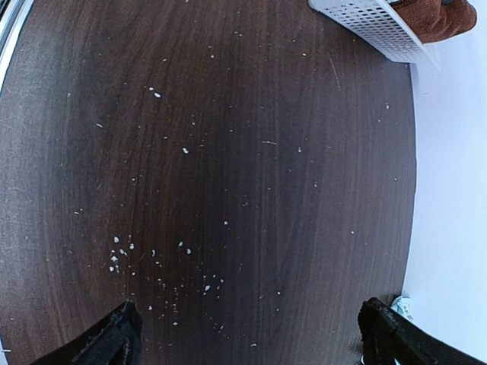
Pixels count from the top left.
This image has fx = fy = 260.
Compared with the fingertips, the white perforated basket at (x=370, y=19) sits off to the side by 0.17 meters right.
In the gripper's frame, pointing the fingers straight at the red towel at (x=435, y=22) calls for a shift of 0.27 meters right and 0.20 meters up.
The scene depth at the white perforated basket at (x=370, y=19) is 0.28 meters.
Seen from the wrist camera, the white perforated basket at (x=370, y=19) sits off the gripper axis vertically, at 0.18 meters up.
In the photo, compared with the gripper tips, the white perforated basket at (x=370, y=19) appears higher.
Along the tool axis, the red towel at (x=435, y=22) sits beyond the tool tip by 0.27 meters.
